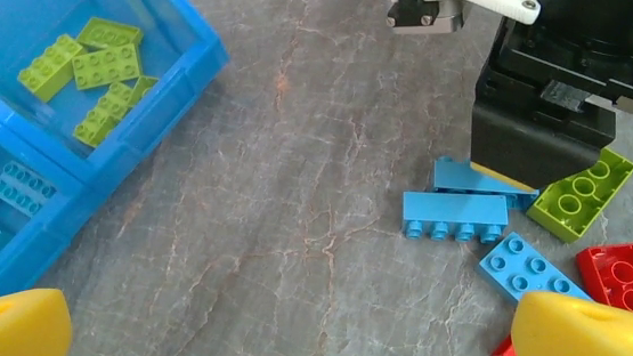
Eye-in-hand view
In the camera image, the red lego at pixel (617, 272) is present on which side of the light blue lego at pixel (513, 266): right or left? Answer: right
Tapping the light blue lego at pixel (513, 266) on its left side as the camera sees it: will that move the light blue lego at pixel (513, 266) away from the red lego at pixel (617, 272)? Answer: no
Measuring the gap starting at the long blue brick at pixel (455, 177) and ending at the gripper, which direction would the ruler point, from the camera's view, left or right? Answer: left
